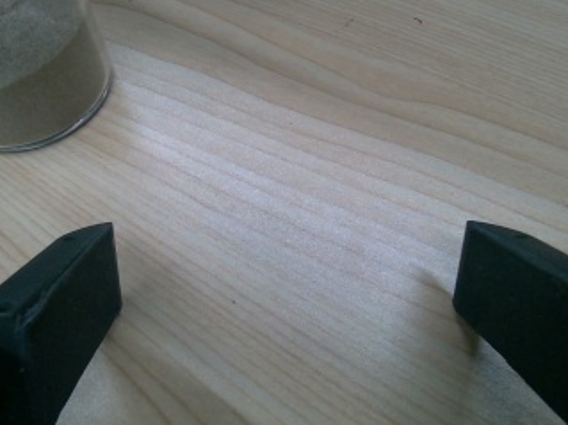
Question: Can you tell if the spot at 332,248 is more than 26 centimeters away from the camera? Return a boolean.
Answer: False

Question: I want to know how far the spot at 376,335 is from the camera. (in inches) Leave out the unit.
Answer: 4.4

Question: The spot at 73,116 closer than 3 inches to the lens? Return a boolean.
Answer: False

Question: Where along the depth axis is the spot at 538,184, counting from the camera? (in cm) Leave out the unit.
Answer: 13.9

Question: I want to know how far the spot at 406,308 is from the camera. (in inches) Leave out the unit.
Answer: 4.5

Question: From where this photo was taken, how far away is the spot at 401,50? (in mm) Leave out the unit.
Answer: 164

